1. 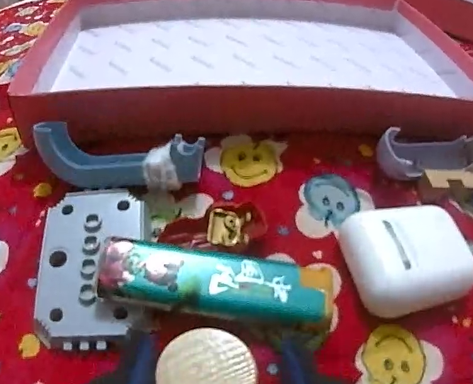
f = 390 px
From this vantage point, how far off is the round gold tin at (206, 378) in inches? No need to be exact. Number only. 4
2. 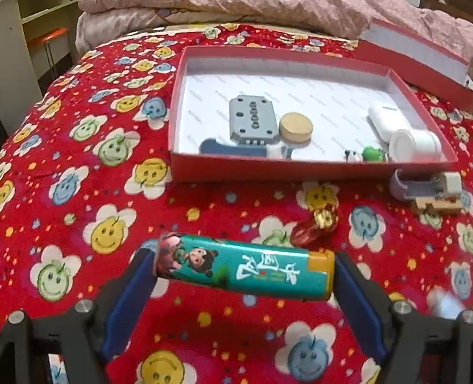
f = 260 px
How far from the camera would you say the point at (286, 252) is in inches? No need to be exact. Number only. 4
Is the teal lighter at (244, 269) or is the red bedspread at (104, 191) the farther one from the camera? red bedspread
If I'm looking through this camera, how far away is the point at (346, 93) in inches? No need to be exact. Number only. 11
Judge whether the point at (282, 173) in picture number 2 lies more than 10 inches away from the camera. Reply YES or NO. NO
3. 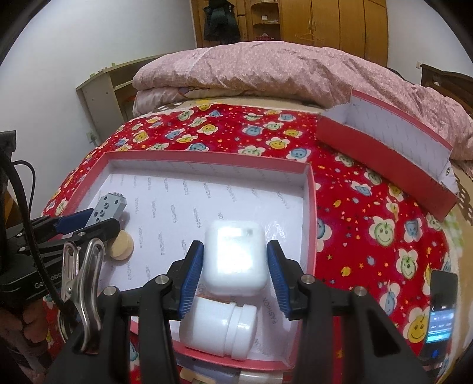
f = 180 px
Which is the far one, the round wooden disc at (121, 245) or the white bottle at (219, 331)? round wooden disc
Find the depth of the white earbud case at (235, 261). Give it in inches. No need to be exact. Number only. 4
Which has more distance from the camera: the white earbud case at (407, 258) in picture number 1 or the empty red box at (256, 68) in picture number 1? empty red box
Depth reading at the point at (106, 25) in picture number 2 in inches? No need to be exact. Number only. 22
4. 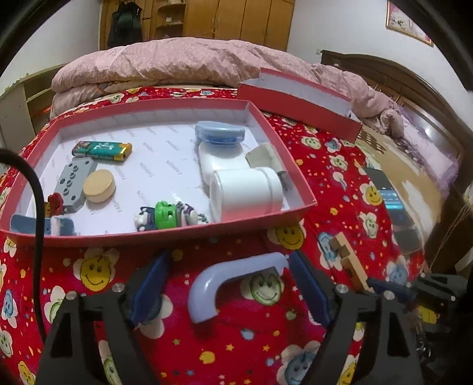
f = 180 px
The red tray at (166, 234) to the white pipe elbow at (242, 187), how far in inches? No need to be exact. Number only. 2
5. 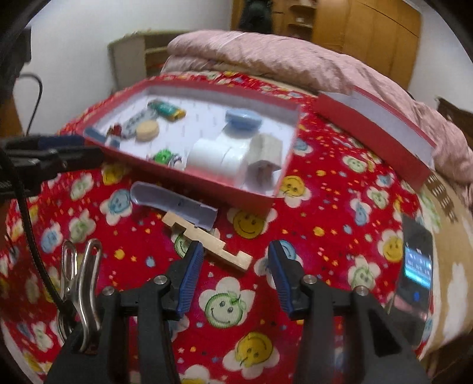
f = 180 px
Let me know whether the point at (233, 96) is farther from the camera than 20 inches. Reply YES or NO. NO
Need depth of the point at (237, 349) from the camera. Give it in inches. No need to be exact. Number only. 4
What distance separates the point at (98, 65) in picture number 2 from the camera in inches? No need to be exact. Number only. 14
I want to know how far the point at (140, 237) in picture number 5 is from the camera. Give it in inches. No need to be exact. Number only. 5
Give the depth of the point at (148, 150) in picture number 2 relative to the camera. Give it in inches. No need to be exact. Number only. 8
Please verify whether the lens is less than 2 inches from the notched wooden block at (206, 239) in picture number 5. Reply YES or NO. NO
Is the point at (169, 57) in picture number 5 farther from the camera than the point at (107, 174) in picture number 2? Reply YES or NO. YES
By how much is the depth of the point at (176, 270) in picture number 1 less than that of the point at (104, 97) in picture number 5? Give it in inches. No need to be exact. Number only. 35
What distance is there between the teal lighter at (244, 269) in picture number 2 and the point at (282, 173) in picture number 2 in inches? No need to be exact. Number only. 4
